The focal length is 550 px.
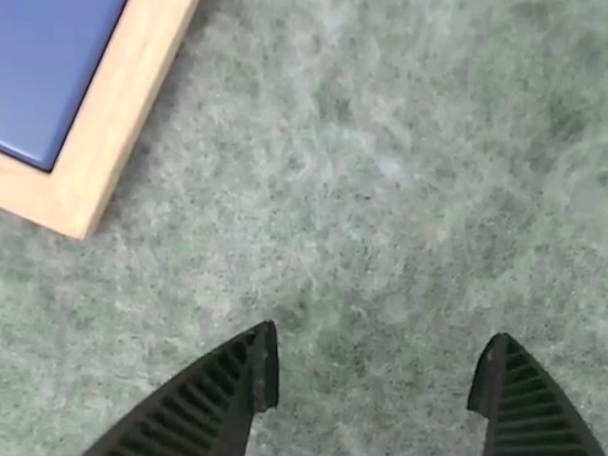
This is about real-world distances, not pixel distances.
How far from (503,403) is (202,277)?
68 mm

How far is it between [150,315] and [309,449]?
50 millimetres

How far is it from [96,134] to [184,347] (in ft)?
0.164

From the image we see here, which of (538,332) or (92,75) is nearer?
(92,75)

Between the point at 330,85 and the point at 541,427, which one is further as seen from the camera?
the point at 330,85

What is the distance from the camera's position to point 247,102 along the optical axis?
0.402ft

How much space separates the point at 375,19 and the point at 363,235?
48 mm

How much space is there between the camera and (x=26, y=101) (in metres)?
0.109

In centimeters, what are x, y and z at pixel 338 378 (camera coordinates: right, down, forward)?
(0.8, 3.6, 13.1)

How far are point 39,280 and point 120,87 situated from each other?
4.5 cm

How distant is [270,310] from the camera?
12.8 centimetres

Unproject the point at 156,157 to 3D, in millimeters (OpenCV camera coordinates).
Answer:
(-32, -15, 122)

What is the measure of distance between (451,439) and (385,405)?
0.79 inches

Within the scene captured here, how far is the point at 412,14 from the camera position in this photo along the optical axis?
0.124m

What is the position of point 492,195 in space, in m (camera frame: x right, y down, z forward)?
(0.045, -0.008, 0.131)

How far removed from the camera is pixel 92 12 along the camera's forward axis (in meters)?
0.109

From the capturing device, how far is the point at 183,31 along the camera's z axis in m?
0.114

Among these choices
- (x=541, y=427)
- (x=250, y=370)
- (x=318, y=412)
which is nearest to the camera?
(x=541, y=427)

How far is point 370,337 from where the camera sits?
131mm

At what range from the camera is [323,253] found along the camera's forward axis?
128 mm

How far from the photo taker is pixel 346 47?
0.405 ft

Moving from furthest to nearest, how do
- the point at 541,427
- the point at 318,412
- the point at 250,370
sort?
the point at 318,412, the point at 250,370, the point at 541,427

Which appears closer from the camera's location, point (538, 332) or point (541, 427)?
point (541, 427)
